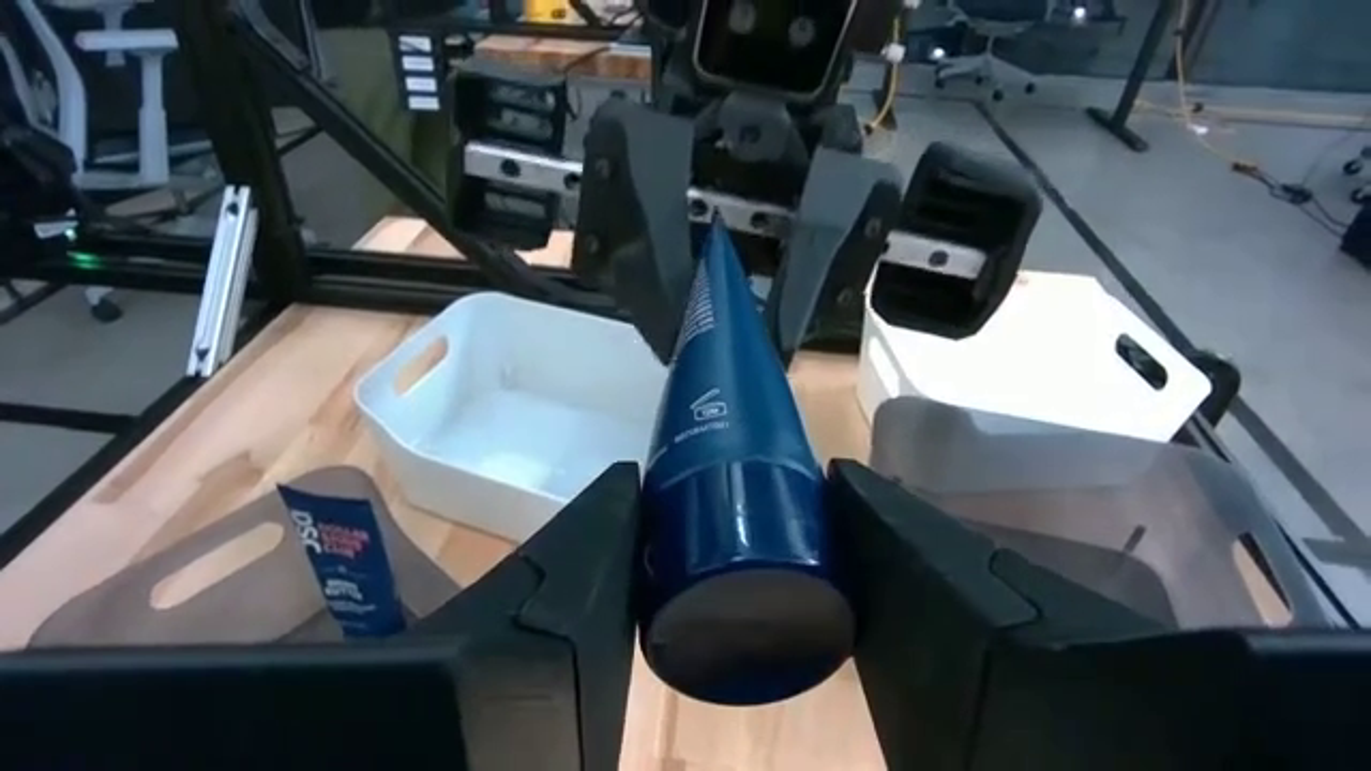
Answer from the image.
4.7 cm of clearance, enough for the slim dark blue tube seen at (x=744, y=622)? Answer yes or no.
yes
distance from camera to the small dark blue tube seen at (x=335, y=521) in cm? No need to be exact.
The depth is 30 cm.
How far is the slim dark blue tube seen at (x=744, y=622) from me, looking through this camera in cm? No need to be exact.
9 cm, roughly.
